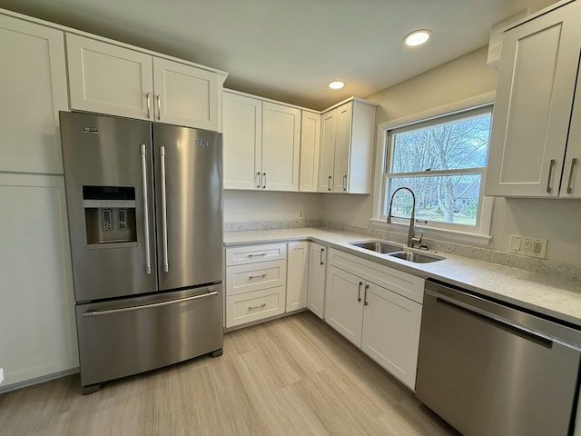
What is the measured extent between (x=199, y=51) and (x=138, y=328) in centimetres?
220

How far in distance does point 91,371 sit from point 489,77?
346cm

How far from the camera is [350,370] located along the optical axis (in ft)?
6.26

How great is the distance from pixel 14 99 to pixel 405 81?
9.76 feet

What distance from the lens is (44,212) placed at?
5.13 ft

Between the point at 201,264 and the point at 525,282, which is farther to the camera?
the point at 201,264

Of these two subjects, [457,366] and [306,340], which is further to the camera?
[306,340]

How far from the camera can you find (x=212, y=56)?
6.63 ft

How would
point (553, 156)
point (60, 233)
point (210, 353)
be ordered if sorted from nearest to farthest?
point (553, 156) → point (60, 233) → point (210, 353)

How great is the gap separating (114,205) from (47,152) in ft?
1.76

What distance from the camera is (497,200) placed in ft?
5.59

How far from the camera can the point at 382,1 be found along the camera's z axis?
4.47ft

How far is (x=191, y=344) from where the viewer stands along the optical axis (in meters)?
1.88

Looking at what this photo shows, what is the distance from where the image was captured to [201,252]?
6.06ft

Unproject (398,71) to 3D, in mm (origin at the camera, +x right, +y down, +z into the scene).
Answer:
(976, -1319, 2129)

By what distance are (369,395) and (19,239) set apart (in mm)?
2550

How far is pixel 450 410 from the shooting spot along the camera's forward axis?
4.49ft

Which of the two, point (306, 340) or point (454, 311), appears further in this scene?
point (306, 340)

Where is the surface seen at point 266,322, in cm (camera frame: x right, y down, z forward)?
(-26, 114, 257)

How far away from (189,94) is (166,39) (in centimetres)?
41

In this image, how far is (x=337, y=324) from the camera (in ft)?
7.40

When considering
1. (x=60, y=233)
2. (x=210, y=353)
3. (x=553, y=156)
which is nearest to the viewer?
(x=553, y=156)

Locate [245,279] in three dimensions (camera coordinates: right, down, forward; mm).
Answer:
(-440, 600, 2316)
